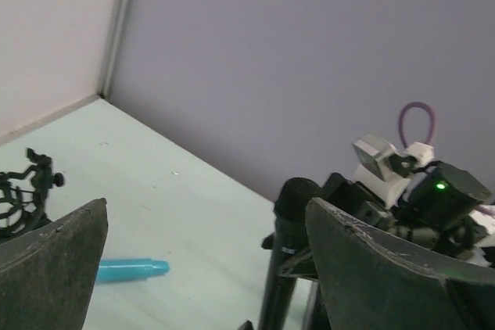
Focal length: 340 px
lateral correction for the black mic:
Right by 3.3 inches.
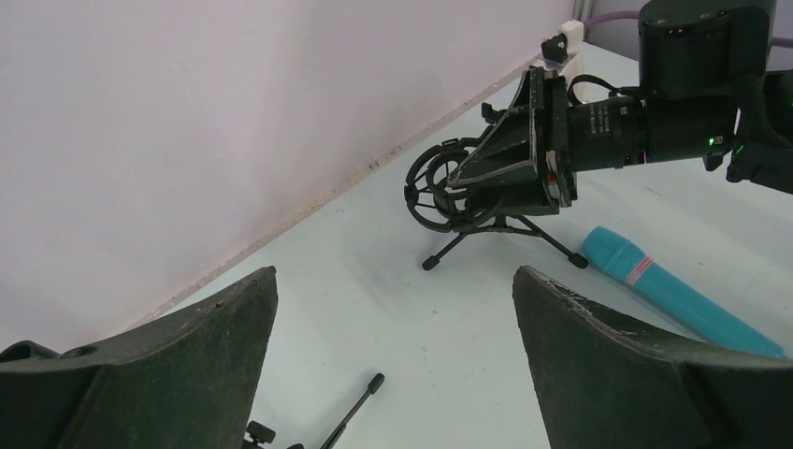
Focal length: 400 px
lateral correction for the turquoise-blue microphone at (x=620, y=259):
Right by 9.9 inches.
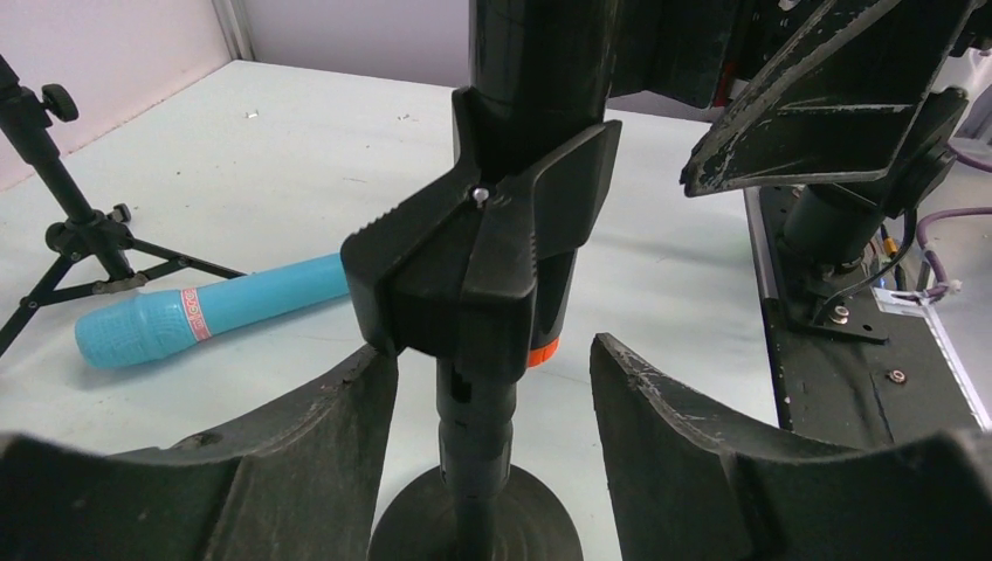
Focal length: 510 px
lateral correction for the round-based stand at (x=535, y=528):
Right by 0.8 inches.
